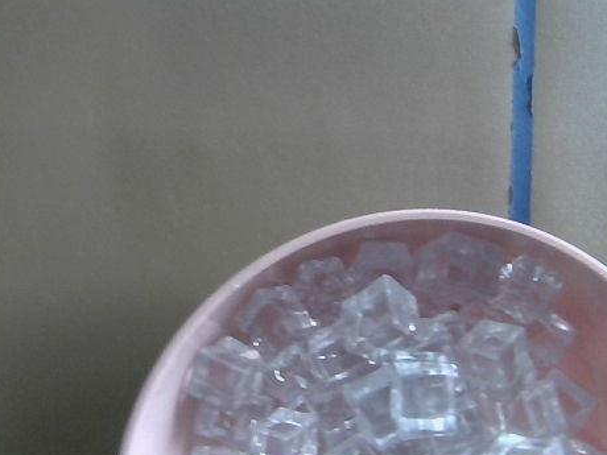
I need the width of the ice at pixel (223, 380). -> Roughly 2.8 cm.
